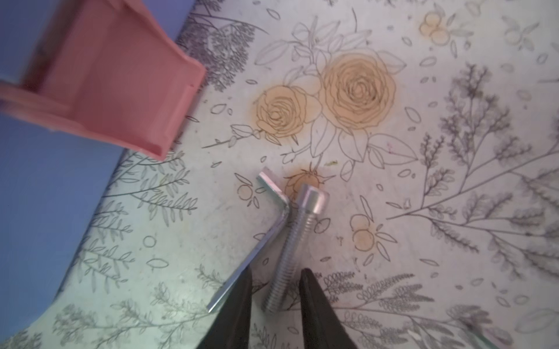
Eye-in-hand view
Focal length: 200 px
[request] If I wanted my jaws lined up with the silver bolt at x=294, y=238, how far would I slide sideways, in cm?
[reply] 1.1 cm right
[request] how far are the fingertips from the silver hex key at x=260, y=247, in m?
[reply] 0.016 m
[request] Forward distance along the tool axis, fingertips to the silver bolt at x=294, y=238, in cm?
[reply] 1.1 cm
